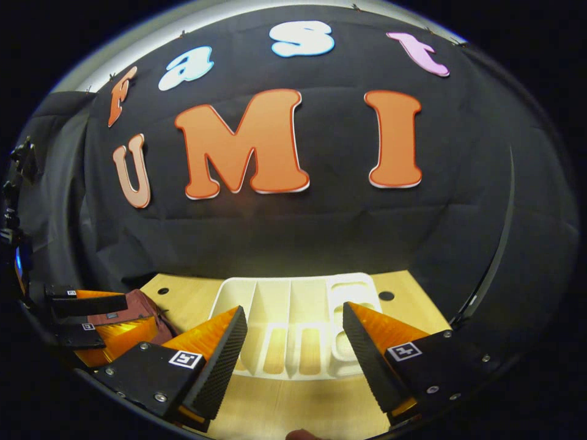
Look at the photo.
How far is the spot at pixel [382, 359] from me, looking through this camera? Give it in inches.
2.5 inches
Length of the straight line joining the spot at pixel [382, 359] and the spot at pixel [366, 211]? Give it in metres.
0.471 metres
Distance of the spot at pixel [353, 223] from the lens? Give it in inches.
20.5 inches
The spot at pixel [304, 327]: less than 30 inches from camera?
Yes
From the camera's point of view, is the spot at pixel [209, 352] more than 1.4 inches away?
Yes
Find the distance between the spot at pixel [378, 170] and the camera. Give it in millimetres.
442 millimetres
